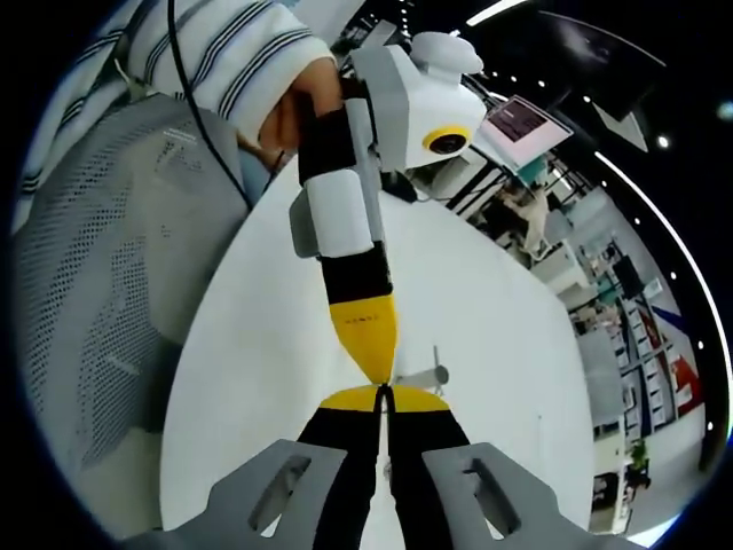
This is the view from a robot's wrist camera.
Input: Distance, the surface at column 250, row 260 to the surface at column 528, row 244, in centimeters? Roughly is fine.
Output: Just about 251cm.
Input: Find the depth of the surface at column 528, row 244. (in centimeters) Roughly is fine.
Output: It's 210cm away.
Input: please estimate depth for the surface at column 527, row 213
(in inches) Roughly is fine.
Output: About 76in.
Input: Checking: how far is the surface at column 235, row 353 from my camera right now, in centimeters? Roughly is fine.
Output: It's roughly 18cm from the lens.
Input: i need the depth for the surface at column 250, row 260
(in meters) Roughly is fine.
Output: The depth is 0.23m.
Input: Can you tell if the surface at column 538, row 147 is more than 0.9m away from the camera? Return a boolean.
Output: False
